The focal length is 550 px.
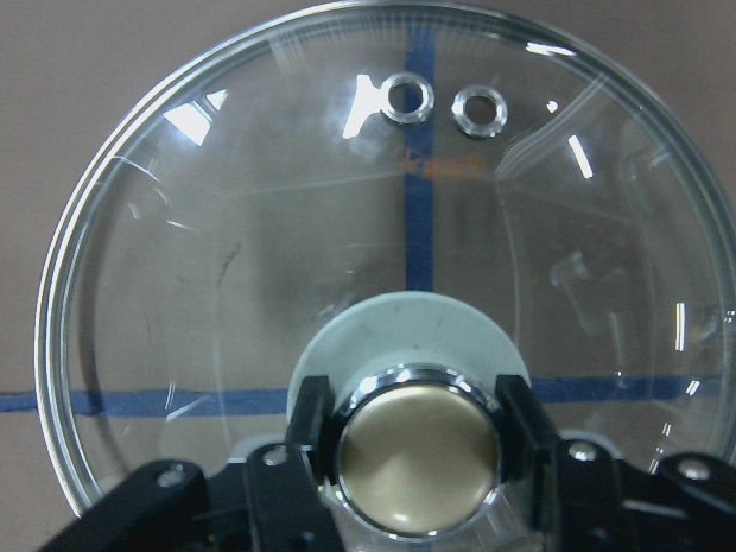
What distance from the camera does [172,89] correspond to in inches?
7.63

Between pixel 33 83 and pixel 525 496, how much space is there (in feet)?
0.66

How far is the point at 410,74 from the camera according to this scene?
0.654 ft

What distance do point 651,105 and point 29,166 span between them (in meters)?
0.22

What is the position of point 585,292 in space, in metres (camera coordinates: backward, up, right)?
(-0.210, -0.006, 0.083)

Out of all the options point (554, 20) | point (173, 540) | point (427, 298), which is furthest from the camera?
point (554, 20)

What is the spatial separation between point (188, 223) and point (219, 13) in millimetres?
74

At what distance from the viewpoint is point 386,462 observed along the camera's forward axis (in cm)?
13.0

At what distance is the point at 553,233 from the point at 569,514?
0.14 metres

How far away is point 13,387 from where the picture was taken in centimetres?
19.9

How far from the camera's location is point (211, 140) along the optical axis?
0.20 meters

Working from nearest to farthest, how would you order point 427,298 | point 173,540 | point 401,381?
point 173,540, point 401,381, point 427,298

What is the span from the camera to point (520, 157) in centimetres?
20.6

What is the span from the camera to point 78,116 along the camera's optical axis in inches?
7.47

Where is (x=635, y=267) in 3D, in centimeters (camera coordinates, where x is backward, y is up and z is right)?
(-20.9, 0.3, 10.1)

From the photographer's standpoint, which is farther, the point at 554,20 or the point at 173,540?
the point at 554,20

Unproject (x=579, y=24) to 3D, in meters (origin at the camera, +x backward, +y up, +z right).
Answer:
(-0.192, 0.088, 0.074)

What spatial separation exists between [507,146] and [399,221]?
0.159 feet

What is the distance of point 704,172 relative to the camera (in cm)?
19.0

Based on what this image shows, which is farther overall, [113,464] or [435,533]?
[113,464]

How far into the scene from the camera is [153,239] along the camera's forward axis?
0.674ft

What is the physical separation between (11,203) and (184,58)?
79mm

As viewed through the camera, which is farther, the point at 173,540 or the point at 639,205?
the point at 639,205
